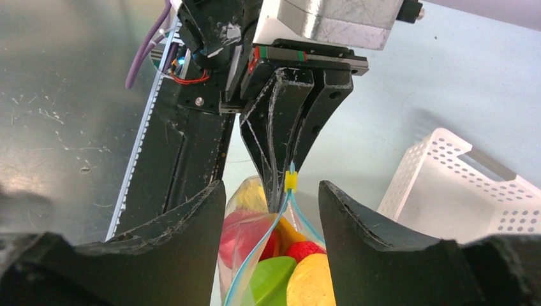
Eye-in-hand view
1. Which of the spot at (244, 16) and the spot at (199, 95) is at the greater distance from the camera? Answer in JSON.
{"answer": "spot at (199, 95)"}
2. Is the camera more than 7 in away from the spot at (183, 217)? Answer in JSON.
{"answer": false}
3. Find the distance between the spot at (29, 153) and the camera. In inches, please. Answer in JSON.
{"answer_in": 15.7}
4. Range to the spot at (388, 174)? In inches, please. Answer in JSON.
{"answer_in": 18.7}
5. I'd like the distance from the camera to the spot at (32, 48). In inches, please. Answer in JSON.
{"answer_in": 17.3}
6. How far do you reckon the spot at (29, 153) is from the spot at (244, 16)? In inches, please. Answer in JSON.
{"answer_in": 15.8}
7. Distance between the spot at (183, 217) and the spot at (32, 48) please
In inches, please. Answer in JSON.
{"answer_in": 21.1}
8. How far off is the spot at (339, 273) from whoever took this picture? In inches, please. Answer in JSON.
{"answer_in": 4.1}
